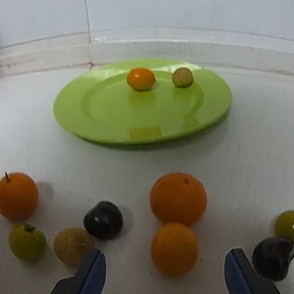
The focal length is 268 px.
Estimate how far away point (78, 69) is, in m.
0.43
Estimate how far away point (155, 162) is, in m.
0.25
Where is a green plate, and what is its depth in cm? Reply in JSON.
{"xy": [92, 110], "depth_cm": 31.2}
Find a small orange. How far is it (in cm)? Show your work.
Position in the image: (174, 247)
Edges: (163, 273), (186, 226)
Span in the image = √((186 - 163)² + (273 - 226)²) = 52 px
Actual span ≈ 3.3 cm
Depth = focal length × actual span / span in the image = 268 × 3.3 / 52 = 17.0 cm
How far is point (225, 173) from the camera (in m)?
0.24
